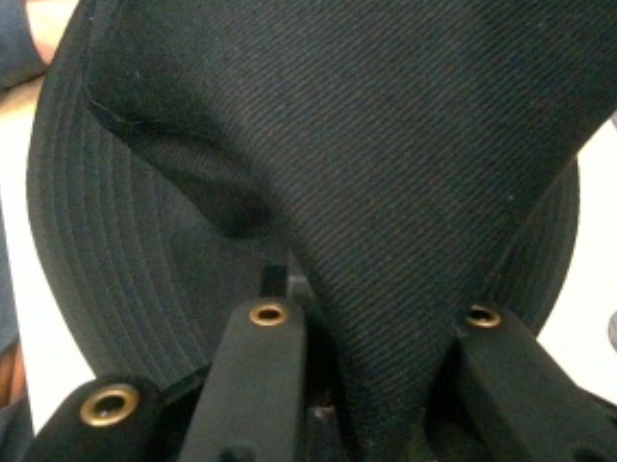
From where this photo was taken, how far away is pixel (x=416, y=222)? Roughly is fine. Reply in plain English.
The distance from the camera to pixel (x=416, y=222) is 7 cm.
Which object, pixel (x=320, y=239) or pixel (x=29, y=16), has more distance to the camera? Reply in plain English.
In this photo, of pixel (x=320, y=239) and pixel (x=29, y=16), the more distant one is pixel (x=29, y=16).
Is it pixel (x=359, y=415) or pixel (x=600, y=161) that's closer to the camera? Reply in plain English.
Of pixel (x=359, y=415) and pixel (x=600, y=161), the camera is closer to pixel (x=359, y=415).
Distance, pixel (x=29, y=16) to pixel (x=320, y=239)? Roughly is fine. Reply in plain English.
Pixel (x=320, y=239) lies at a distance from pixel (x=29, y=16) of about 44 cm.
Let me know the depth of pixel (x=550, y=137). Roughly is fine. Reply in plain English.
The estimated depth of pixel (x=550, y=137) from the camera is 7 cm.
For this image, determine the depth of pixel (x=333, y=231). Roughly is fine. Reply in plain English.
The distance between the lens and pixel (x=333, y=231) is 7 cm.
